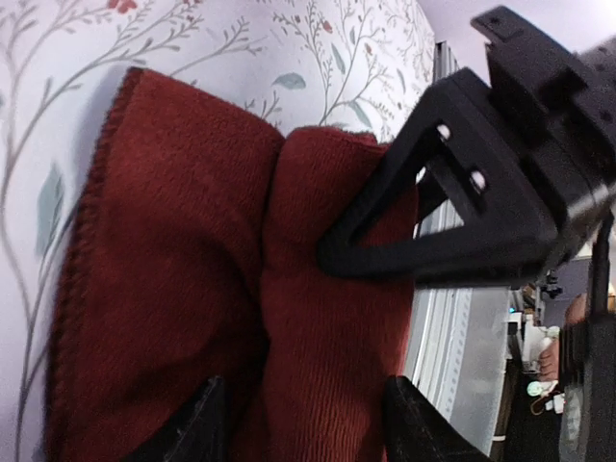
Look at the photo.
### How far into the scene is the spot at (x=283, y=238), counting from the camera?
Roughly 11.0 cm

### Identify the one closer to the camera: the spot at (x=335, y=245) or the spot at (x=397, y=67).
The spot at (x=335, y=245)

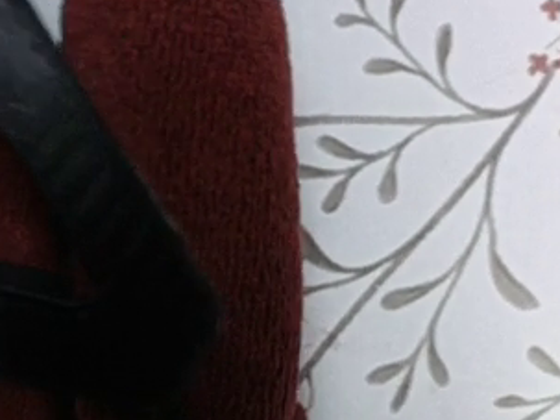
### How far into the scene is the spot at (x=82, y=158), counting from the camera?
Roughly 6.3 cm

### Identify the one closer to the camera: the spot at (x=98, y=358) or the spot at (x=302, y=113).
The spot at (x=98, y=358)

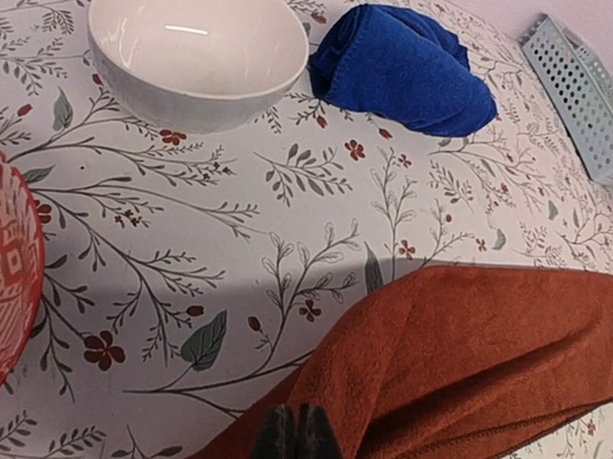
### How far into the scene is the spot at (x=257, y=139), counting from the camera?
Roughly 24.5 cm

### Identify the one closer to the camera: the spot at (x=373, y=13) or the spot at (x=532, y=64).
The spot at (x=373, y=13)

